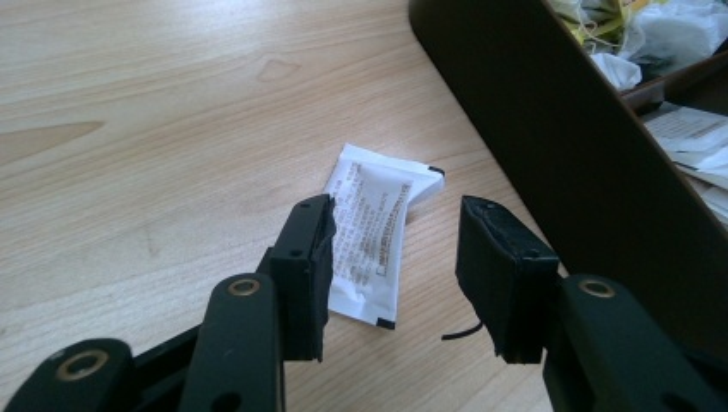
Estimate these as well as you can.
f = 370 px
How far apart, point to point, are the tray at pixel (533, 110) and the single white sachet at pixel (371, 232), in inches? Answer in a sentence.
Measured point to point, the tray at pixel (533, 110) and the single white sachet at pixel (371, 232) are 3.3 in apart.
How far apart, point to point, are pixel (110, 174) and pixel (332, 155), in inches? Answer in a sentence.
Measured point to point, pixel (110, 174) and pixel (332, 155) are 3.3 in apart.
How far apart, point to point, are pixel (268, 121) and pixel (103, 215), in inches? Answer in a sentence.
Measured point to point, pixel (268, 121) and pixel (103, 215) are 2.8 in apart.
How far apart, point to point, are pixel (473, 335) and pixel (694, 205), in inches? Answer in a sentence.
Measured point to point, pixel (473, 335) and pixel (694, 205) are 3.4 in apart.
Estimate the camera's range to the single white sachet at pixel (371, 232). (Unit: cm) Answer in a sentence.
The single white sachet at pixel (371, 232) lies at roughly 14.4 cm from the camera.
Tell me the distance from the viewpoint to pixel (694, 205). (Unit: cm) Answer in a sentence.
Seen from the camera, pixel (694, 205) lies at a depth of 11.4 cm.
